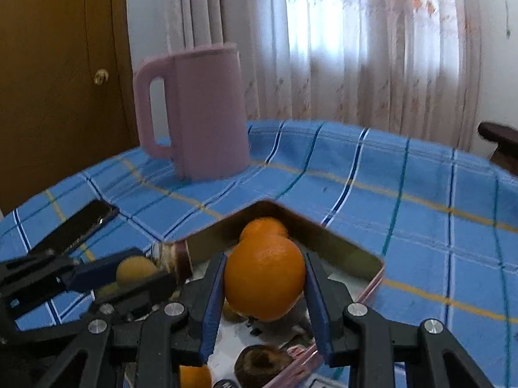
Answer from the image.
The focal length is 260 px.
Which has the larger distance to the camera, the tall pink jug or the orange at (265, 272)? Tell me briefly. The tall pink jug is deeper.
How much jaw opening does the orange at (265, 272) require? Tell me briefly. 0.033 metres or so.
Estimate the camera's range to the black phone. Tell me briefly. Maybe 0.332 metres.
